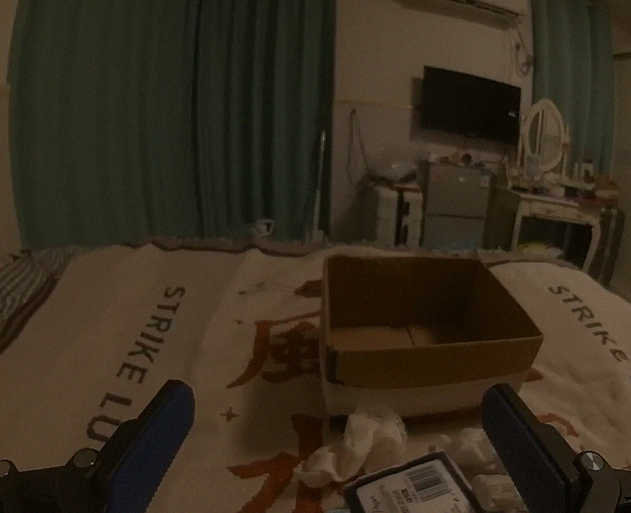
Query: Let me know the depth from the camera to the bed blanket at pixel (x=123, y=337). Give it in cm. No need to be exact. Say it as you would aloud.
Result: forty-five centimetres
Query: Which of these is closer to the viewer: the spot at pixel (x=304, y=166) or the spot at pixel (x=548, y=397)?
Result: the spot at pixel (x=548, y=397)
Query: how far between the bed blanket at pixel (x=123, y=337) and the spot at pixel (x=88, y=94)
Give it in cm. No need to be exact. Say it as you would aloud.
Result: one hundred eight centimetres
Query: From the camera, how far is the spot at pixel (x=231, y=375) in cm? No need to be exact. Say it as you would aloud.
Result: forty centimetres
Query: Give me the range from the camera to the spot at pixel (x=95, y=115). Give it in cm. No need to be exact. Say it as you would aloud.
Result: one hundred eight centimetres
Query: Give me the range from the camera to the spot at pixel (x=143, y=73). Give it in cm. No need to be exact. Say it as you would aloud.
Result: one hundred thirty-nine centimetres
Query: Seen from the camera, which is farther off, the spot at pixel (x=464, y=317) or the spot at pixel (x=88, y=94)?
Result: the spot at pixel (x=88, y=94)
